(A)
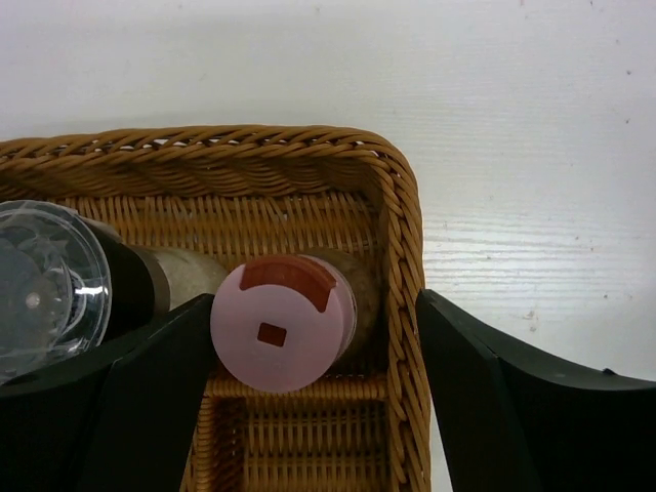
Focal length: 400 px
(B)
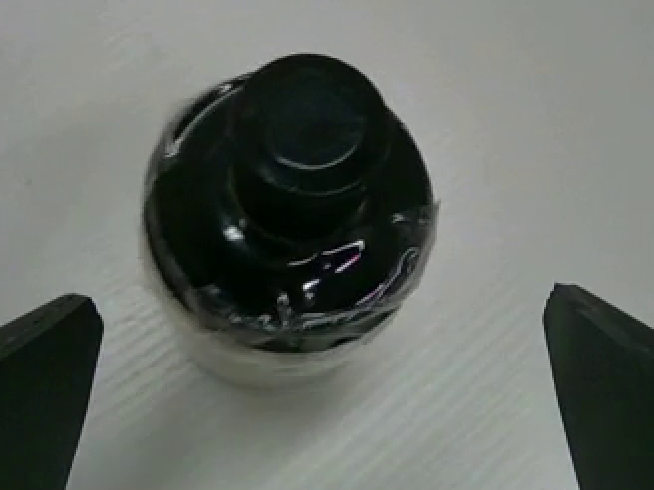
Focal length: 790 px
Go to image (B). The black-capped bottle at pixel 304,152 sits 12.0 cm from the camera.
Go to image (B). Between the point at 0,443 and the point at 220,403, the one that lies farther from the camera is the point at 220,403.
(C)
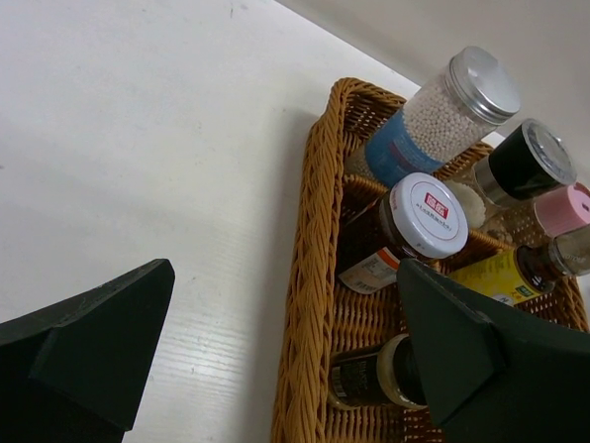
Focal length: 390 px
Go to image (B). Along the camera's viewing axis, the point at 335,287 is 14.3 cm out.
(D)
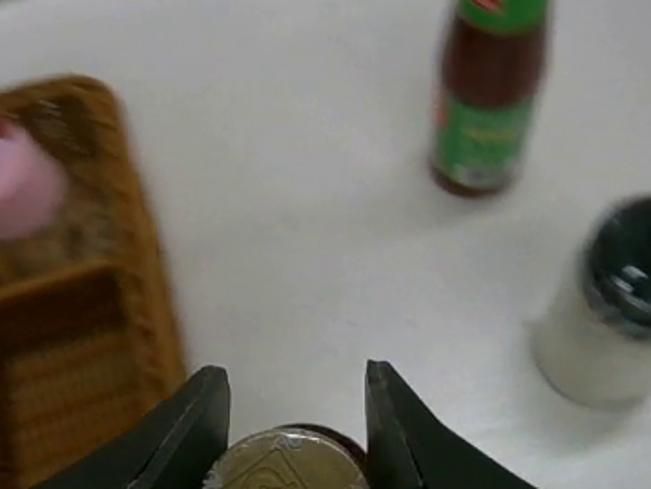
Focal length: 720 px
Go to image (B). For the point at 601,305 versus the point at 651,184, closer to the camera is the point at 601,305.
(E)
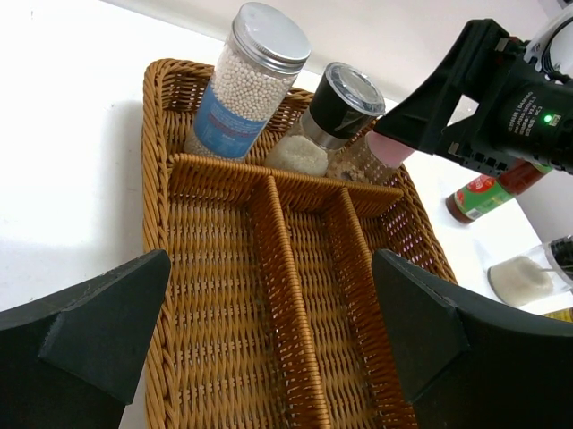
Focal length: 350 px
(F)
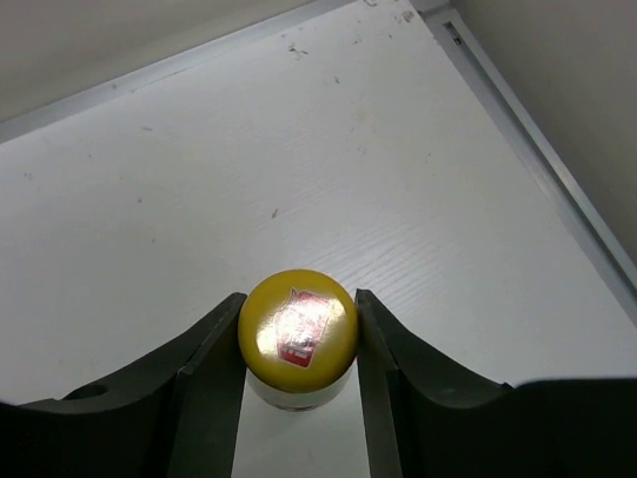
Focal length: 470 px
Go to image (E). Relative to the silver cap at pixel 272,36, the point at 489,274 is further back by 25.5 cm.
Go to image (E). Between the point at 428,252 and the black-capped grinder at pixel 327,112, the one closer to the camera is the black-capped grinder at pixel 327,112.
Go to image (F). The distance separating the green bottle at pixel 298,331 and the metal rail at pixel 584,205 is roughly 32.3 cm.
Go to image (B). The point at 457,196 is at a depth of 27.3 cm.
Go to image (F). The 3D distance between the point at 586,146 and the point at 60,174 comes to 40.8 cm.
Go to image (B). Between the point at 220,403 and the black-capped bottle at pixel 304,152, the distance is 14.5 cm.
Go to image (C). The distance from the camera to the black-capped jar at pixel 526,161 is 29.5 cm.
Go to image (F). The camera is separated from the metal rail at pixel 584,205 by 35.9 cm.
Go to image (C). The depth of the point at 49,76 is 28.8 cm.
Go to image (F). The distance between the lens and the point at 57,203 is 32.4 cm.
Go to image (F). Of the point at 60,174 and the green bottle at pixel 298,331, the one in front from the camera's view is the green bottle at pixel 298,331.
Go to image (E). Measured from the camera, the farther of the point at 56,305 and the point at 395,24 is the point at 395,24.
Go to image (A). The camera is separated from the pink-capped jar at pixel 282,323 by 13.5 cm.
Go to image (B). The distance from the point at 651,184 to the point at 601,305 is 17.7 cm.
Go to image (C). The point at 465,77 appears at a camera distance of 25.5 cm.
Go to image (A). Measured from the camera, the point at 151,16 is 29.1 cm away.
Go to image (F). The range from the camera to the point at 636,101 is 32.5 cm.
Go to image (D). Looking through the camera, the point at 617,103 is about 44.2 cm away.
